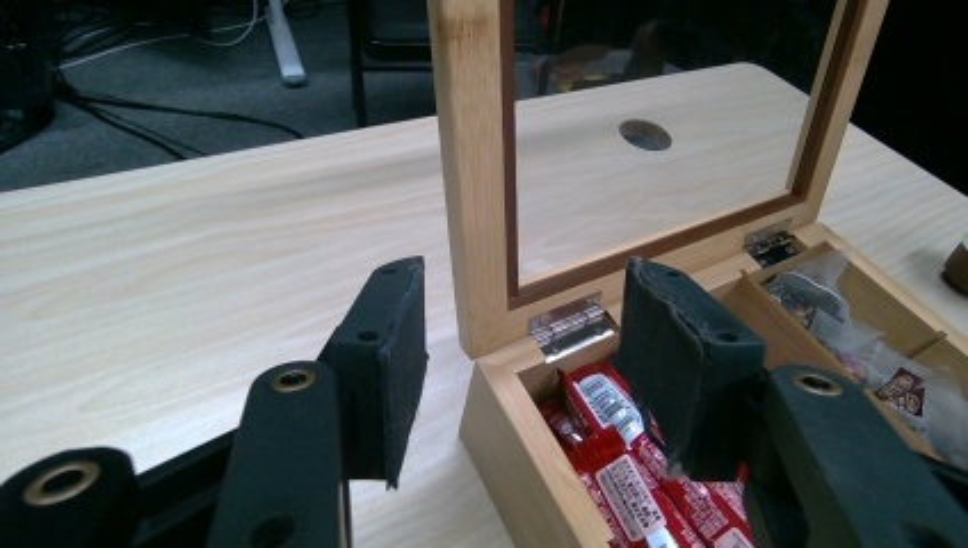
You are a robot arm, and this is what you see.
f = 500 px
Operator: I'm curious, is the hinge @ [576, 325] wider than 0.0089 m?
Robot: Yes
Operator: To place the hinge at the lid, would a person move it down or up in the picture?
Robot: Up
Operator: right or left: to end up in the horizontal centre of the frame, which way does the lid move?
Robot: Left
